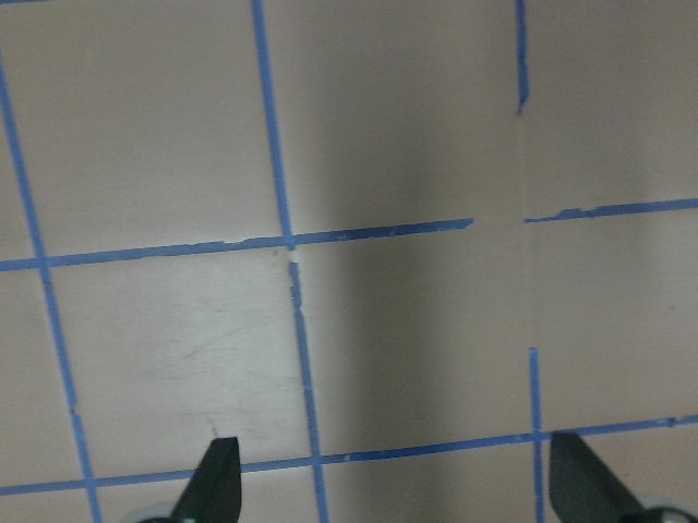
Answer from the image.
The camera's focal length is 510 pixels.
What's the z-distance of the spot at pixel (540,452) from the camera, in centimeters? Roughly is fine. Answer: 56 centimeters.
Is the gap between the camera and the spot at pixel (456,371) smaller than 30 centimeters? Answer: Nope.
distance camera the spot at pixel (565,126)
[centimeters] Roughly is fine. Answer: 50 centimeters.
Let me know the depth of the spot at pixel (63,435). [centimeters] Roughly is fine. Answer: 52 centimeters.
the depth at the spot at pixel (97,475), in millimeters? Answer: 532 millimeters.
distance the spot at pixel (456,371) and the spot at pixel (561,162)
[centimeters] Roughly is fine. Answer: 24 centimeters.
